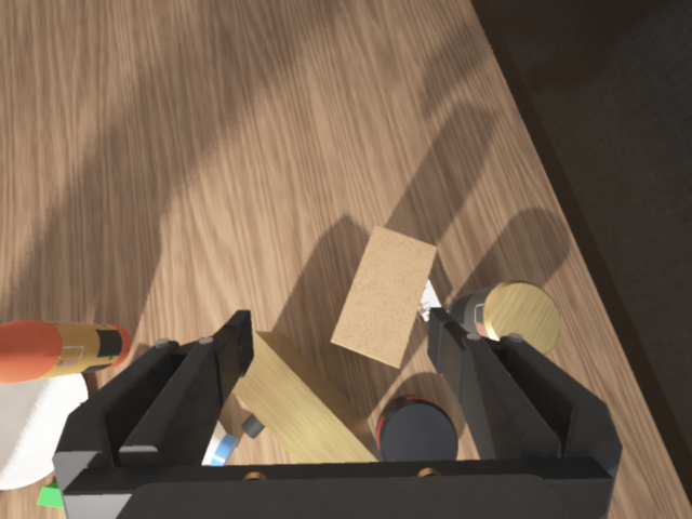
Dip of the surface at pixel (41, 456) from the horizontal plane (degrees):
20
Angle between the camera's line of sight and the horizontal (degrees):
76
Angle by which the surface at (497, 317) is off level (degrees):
0
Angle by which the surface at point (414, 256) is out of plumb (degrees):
90
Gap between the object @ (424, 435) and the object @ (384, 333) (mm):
60
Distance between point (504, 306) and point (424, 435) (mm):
160
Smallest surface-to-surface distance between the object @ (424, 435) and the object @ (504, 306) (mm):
71
